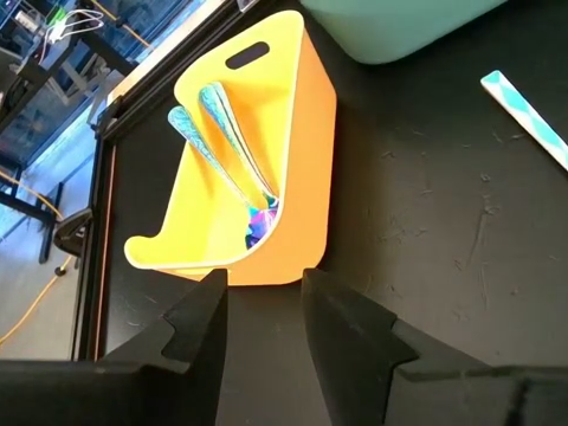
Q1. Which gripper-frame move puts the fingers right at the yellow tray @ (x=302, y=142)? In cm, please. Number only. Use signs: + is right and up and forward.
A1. (+3.5, +1.8, +14.0)

